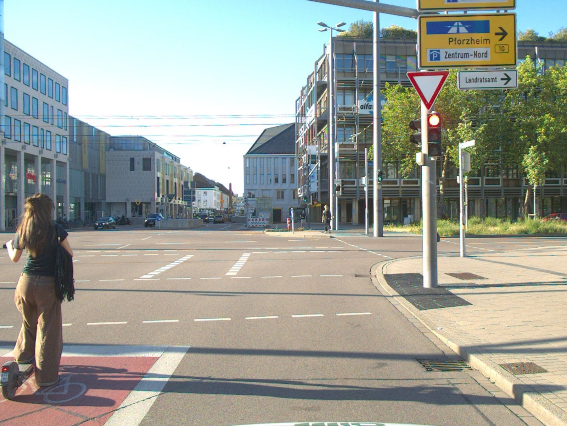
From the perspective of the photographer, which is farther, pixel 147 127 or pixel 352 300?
pixel 147 127

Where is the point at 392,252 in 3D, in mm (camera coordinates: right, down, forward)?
(3932, 1357, 20418)

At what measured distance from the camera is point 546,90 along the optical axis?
57.4m

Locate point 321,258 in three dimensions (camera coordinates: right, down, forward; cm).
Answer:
(120, 137, 1803)

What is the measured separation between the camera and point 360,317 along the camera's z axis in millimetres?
8125

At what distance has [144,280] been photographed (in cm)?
1243

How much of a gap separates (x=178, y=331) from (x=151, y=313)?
1447mm

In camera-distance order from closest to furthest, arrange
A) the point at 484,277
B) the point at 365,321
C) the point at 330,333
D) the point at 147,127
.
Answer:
the point at 330,333
the point at 365,321
the point at 484,277
the point at 147,127

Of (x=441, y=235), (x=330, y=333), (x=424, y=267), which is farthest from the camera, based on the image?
(x=441, y=235)

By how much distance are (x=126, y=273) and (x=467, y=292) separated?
26.1 ft

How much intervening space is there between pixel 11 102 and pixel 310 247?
58745mm

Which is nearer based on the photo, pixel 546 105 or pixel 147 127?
pixel 147 127

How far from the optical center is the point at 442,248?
22414 mm

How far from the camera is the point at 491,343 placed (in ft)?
20.8

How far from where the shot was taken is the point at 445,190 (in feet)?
221

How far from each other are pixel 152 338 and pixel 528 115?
68.8 metres

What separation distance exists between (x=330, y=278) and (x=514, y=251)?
10188mm

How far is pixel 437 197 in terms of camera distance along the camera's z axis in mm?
70723

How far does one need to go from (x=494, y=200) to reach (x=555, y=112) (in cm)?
1668

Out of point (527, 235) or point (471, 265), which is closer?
point (471, 265)

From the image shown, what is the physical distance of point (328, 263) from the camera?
52.7 feet

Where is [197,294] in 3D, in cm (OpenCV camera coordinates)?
(-154, 138, 1030)

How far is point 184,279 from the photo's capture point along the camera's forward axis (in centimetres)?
1255
